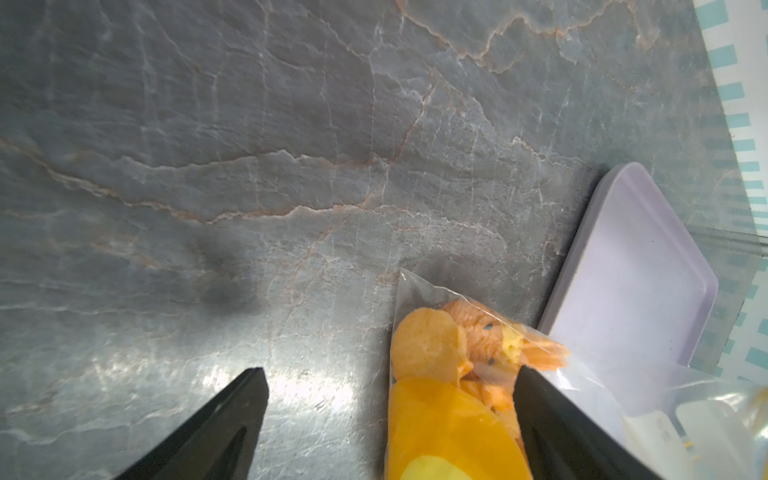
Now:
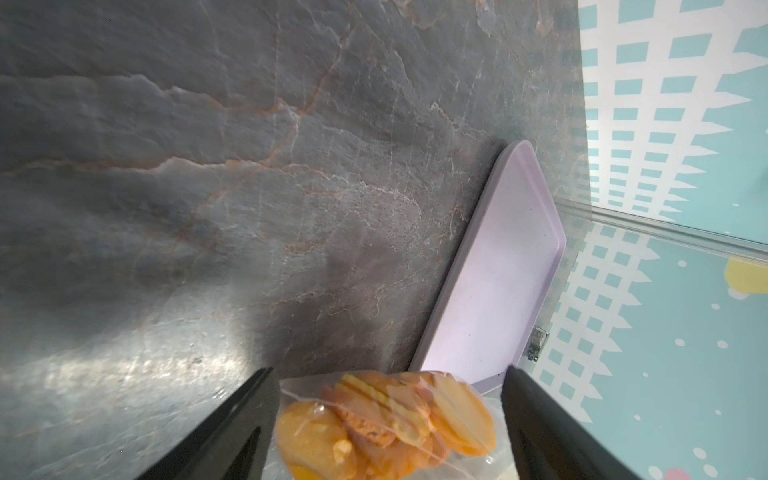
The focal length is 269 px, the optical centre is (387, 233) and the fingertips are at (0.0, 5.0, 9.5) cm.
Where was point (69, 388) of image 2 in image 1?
[224, 379]
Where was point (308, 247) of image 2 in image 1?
[395, 279]
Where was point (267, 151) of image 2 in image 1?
[363, 196]
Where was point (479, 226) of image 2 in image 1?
[578, 261]
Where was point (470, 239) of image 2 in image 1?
[568, 275]
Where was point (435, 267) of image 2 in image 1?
[526, 306]
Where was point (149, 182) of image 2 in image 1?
[283, 225]
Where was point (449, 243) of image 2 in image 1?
[542, 279]
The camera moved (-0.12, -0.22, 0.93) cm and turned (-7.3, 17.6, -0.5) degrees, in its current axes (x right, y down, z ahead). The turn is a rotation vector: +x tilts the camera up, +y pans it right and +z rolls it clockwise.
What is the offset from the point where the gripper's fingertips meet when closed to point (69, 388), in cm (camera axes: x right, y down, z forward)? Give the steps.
Match in image 1: (224, 379)
Lens distortion: small
With the camera's turn undone = (224, 379) rotated by (7.3, -17.6, 0.5) degrees = (97, 369)
Disparity in x = 97 - 69 = 28 px
Pixels from centre = 97 - 387 = -290 px
Depth = (focal length · move right - pixels from centre · move ahead) / disparity = (269 · (-0.12) - (-290) · 0.93) / 28 = (-32.28 - (-269.7)) / 28 = 237.42 / 28 = 8.5 cm
Right of the camera ≈ -10.1 cm
Down from the camera ≈ 4.6 cm
Offset = (right, down, depth) - fingertips = (-10.1, 4.6, 8.5) - (0.0, 5.0, 9.5) = (-10.1, -0.4, -1.0) cm
Is that point where the fingertips would close? no
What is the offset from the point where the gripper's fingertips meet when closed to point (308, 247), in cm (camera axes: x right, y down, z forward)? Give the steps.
Match in image 1: (395, 279)
Lens distortion: small
With the camera's turn undone = (395, 279) rotated by (7.3, -17.6, 0.5) degrees = (310, 245)
Disparity in x = 310 - 308 = 2 px, too small to triangulate
Depth by eye ≈ 13.1 cm
Right of the camera = (x - centre x) · depth / focal length = (308 - 387) · 13.1 / 269 = -3.8 cm
Down from the camera = (y - centre y) · depth / focal length = (247 - 233) · 13.1 / 269 = 0.7 cm
Offset = (right, down, depth) - fingertips = (-3.8, 0.7, 13.1) - (0.0, 5.0, 9.5) = (-3.8, -4.3, 3.6) cm
Is that point where the fingertips would close? no
